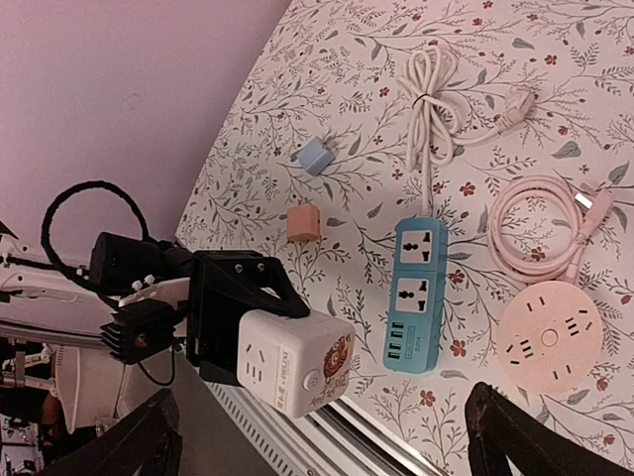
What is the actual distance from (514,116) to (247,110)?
0.521m

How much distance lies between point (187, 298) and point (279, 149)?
363mm

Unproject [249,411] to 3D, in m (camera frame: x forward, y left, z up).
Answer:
(0.460, 0.106, -0.265)

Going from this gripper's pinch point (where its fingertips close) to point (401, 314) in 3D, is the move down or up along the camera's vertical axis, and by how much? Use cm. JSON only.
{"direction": "down", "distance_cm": 2.7}

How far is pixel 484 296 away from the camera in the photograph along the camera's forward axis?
0.306 meters

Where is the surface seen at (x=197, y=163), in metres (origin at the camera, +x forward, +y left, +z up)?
(0.746, 0.283, 0.171)

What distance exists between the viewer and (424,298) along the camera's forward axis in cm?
31.7

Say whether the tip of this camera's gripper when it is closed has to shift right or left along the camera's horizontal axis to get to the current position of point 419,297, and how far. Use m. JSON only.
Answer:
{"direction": "right", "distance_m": 0.098}

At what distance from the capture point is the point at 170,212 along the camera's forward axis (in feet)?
2.439

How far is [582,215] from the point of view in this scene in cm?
25.3

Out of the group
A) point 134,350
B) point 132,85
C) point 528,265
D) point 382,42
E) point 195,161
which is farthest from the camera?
point 195,161

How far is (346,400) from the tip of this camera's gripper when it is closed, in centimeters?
31.7

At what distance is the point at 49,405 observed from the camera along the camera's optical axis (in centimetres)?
104.2

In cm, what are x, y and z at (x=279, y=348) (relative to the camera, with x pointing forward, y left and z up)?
(18.4, 2.2, -6.4)

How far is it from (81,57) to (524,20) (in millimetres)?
750

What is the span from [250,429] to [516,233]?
0.451 metres

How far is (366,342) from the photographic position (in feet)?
1.237

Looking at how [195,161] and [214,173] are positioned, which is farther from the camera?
[195,161]

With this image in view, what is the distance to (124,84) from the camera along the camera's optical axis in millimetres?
564

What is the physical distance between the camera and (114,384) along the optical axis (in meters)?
0.760

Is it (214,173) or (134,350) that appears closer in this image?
(134,350)

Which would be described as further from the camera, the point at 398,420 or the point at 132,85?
the point at 132,85

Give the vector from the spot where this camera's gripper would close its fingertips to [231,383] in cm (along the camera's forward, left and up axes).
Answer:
(14.1, 6.7, -5.9)

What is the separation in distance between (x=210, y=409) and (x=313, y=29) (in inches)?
29.30

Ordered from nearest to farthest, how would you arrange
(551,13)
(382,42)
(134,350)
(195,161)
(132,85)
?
(134,350) → (551,13) → (382,42) → (132,85) → (195,161)

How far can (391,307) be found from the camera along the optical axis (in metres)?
0.336

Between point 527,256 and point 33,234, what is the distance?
83.8cm
